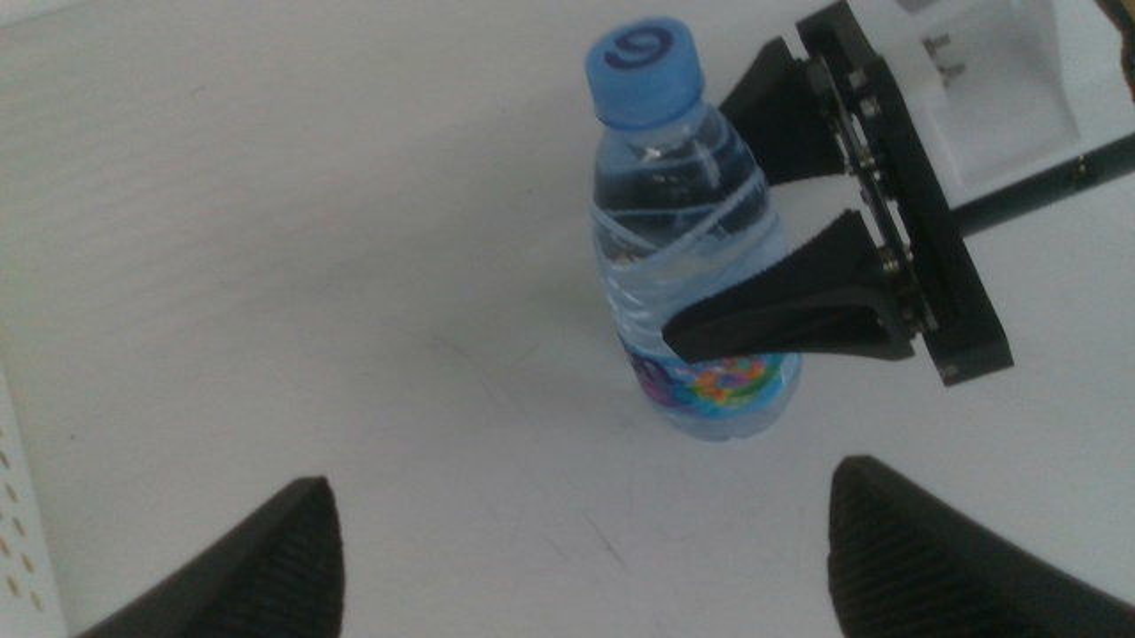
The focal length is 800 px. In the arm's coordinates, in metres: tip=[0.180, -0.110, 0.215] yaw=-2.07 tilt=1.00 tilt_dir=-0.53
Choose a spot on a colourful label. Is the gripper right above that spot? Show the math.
Colourful label: pixel (720, 383)
Spot straight below the gripper: below the image
Gap right in the image ≈ 0.053 m
Gap up in the image ≈ 0.096 m
Image right, in the arm's axes = (cos(yaw), sin(yaw)) = (cos(-2.07), sin(-2.07)) = (-0.479, -0.878)
Image up, in the arm's axes = (-sin(yaw), cos(yaw)) = (0.878, -0.479)
Move = gap right × image right + gap up × image up = 0.053 × (-0.479, -0.878) + 0.096 × (0.878, -0.479) = (0.059, -0.093) m
Goal = tip + move = (0.180, -0.110) + (0.059, -0.093) = (0.239, -0.203) m
Length of the move = √(0.059² + (-0.093)²) = 0.110 m
Lined up (within 0.02 m)? 0.110 ≥ 0.02, so no
